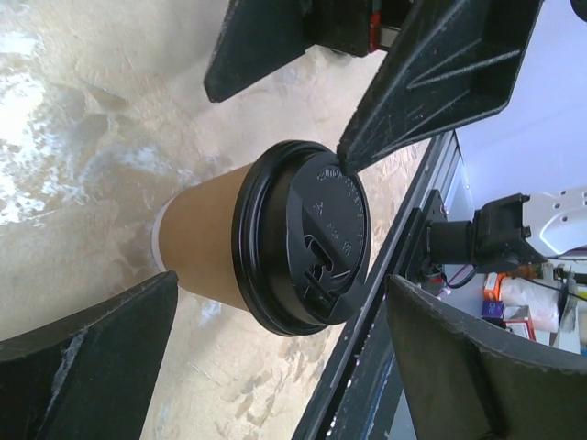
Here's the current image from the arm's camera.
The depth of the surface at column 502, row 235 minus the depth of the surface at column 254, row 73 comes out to 23.8 centimeters.
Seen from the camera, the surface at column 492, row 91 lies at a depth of 14.7 centimeters.
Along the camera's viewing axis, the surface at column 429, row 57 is 12.1 centimeters out.
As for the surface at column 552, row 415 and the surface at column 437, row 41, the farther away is the surface at column 437, row 41.
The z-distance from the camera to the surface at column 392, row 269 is 45.3 centimeters.
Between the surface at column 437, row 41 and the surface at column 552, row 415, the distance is 11.1 centimeters.
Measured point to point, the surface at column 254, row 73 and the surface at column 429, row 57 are 10.1 centimeters apart.
